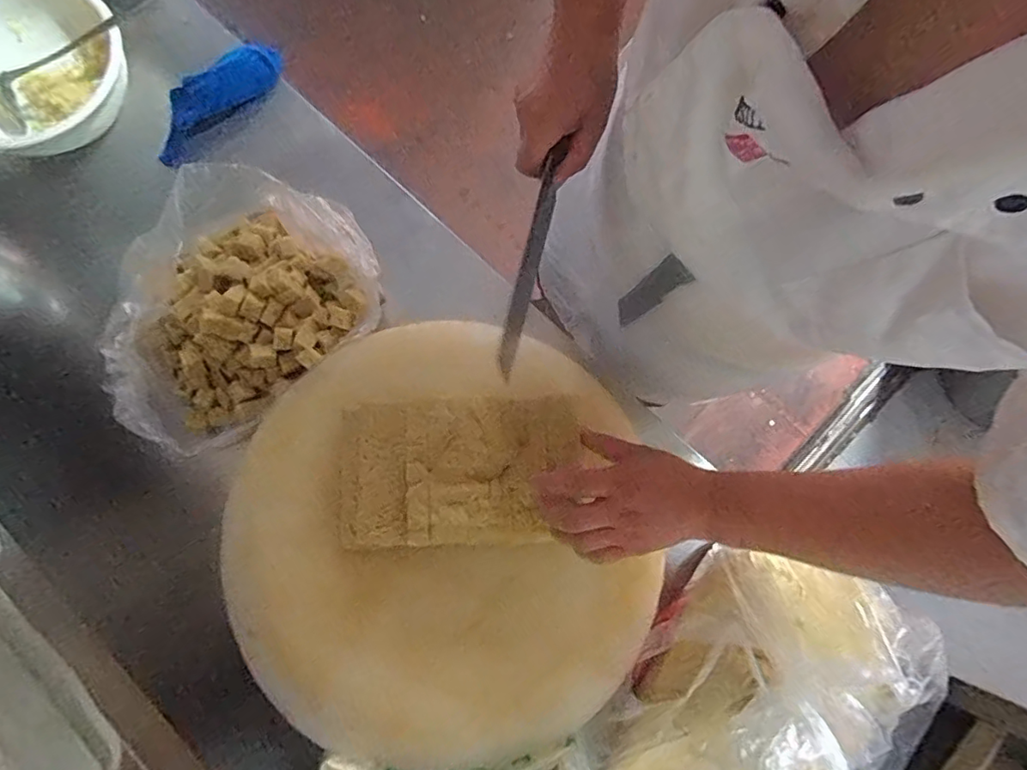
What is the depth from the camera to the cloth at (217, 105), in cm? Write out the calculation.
Edge pixels: (159, 155), (282, 58)
Real size parallel to the image plane ~ 21.7 cm
Size in pixels = sqrt((282 - 159)**2 + (155 - 58)**2) = 157 px
Focal length ~ 520 px
Distance from the camera = focal length * real size / size in pixels = 520 * 21.7 / 157 = 71.9 cm
